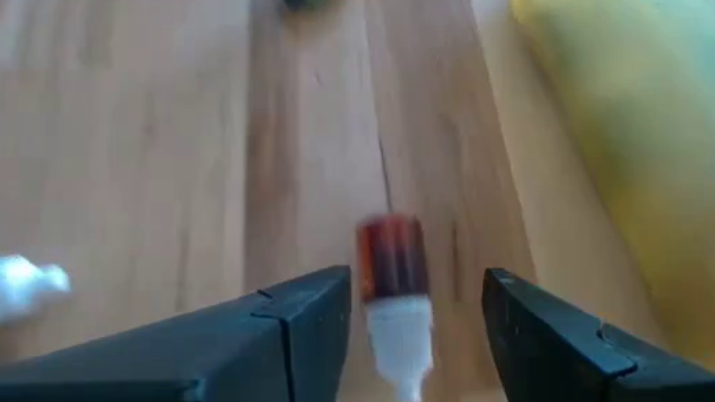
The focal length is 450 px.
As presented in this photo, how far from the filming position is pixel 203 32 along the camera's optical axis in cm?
16.8

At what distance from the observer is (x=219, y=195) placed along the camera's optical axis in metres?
0.141

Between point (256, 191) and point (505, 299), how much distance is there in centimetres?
8.5

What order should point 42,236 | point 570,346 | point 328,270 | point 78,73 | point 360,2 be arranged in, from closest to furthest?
point 570,346 → point 328,270 → point 42,236 → point 78,73 → point 360,2

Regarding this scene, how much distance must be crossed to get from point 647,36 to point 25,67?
0.643 ft

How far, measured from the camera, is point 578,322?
0.073 meters

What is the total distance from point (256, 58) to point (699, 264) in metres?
0.151

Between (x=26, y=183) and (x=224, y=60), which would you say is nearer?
(x=26, y=183)

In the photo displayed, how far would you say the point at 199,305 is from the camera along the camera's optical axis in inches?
5.01

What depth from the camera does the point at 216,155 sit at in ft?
0.483

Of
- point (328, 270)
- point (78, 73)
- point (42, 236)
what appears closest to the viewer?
point (328, 270)

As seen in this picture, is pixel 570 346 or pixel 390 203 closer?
pixel 570 346

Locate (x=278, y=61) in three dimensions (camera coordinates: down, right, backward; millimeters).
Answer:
(-50, -28, -164)

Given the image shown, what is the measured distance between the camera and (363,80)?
0.533ft

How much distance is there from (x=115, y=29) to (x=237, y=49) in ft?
0.146

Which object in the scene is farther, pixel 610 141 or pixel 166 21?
pixel 166 21

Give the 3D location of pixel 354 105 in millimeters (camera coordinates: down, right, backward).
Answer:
(-33, -1, -158)

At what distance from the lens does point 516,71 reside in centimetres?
16.8

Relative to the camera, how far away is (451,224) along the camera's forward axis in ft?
0.461

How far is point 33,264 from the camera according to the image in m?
0.130

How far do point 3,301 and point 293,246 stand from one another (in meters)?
0.073

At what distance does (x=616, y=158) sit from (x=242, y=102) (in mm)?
124

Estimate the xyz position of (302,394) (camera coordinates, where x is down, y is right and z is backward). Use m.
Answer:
(0.029, -0.008, -0.066)
